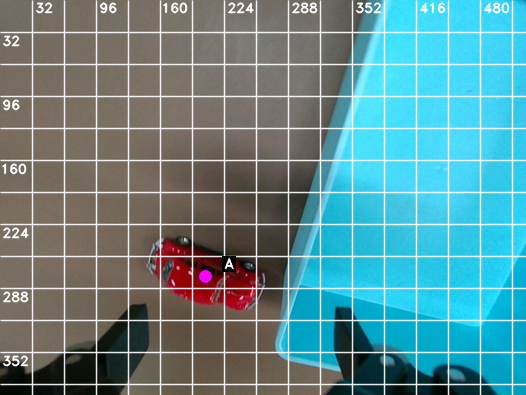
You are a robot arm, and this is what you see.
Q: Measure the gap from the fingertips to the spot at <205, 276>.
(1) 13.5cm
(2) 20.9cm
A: 1
